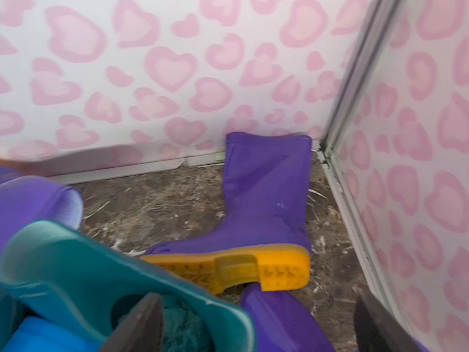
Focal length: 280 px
What's the lateral misalignment of the corner purple boot at <267, 194> relative to the jaws?
1.4 centimetres right
What forward advance puts the fingertips level with the corner purple boot at <267, 194>?
Options: 31.3 centimetres | 52.1 centimetres
31.3 centimetres
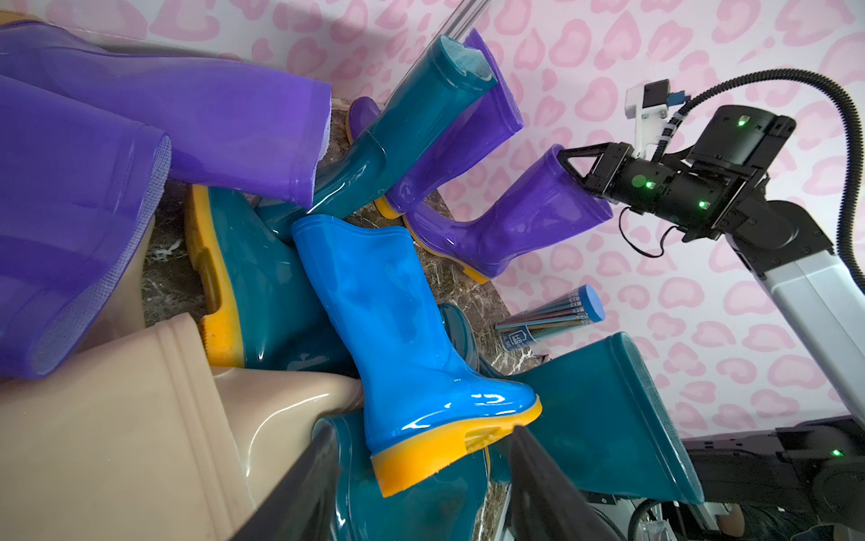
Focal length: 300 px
What's the lateral misalignment of the blue boot at <389, 328> relative to the jaws?
Options: 3.3 centimetres left | 3.3 centimetres right
3.3 centimetres left
What forward advance puts the fingertips level with the blue boot at <389, 328>?
Options: 33.3 centimetres | 18.1 centimetres
18.1 centimetres
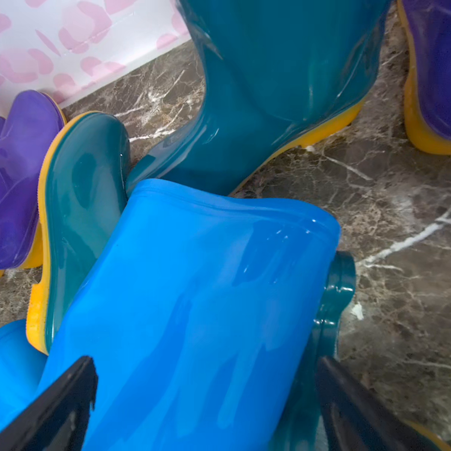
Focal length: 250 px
What's the lateral misalignment of the blue shaft at <196, 273> relative to the jaws?
0.5 centimetres left
What forward advance puts the fingertips level with the blue shaft at <196, 273>?
Options: 3.8 centimetres | 6.3 centimetres
6.3 centimetres
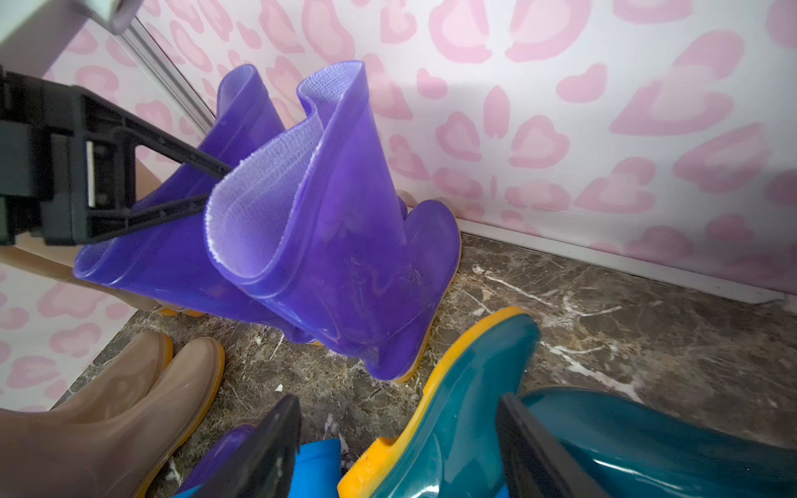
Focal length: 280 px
What's the lateral misalignment of the dark teal boot at <453, 410> relative to the jaws?
Options: 4.8 centimetres left | 4.8 centimetres right
4.8 centimetres right
What forward advance puts the fingertips level with the dark teal boot at <453, 410>?
Options: 9.2 centimetres | 2.6 centimetres | 4.8 centimetres | 17.4 centimetres
9.2 centimetres
